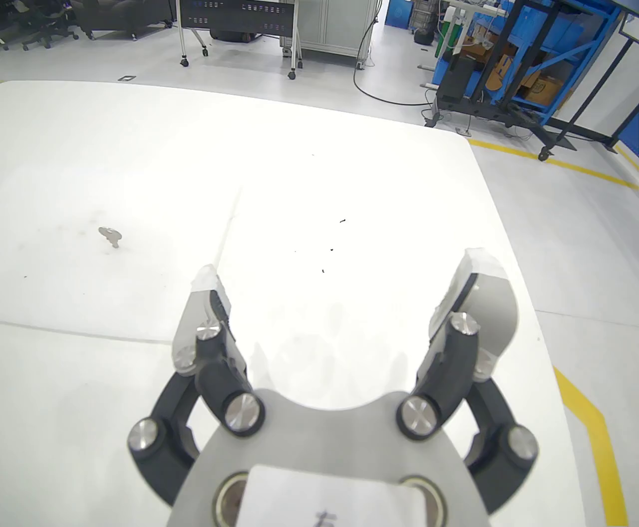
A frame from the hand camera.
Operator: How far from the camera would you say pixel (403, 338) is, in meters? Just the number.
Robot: 0.21
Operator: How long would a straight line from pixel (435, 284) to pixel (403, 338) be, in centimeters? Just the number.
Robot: 7
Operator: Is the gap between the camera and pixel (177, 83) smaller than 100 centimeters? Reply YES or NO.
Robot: NO.
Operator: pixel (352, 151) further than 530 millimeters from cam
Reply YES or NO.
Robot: NO.
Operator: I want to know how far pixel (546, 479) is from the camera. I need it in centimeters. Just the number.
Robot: 16
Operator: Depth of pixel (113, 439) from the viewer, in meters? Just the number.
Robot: 0.14
